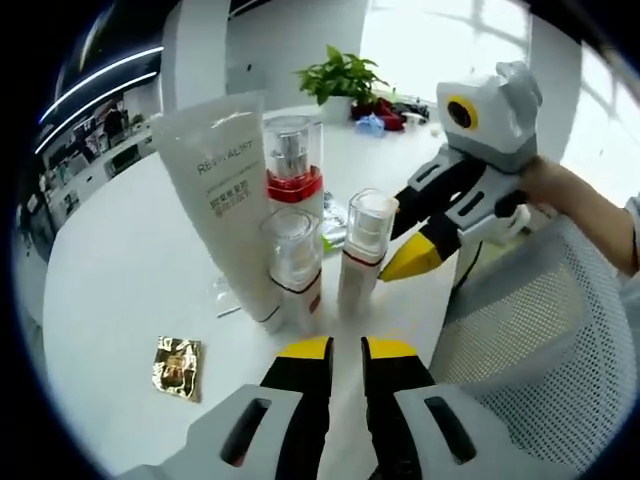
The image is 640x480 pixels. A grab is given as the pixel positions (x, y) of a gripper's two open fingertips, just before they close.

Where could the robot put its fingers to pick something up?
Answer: [[334, 230], [399, 241]]

